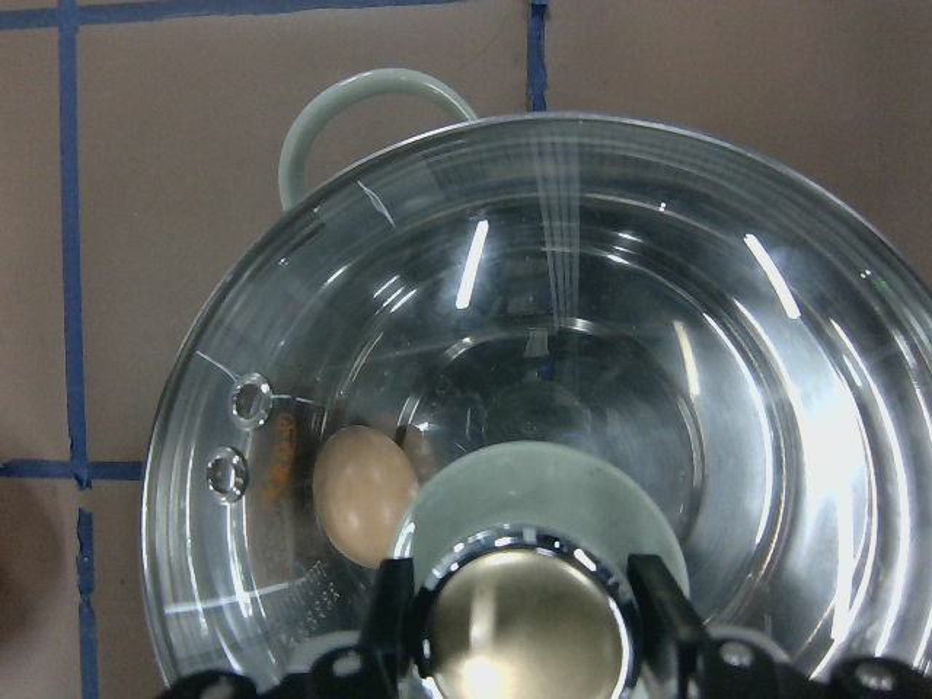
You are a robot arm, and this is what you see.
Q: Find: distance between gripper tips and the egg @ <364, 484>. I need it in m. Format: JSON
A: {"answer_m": 0.113}
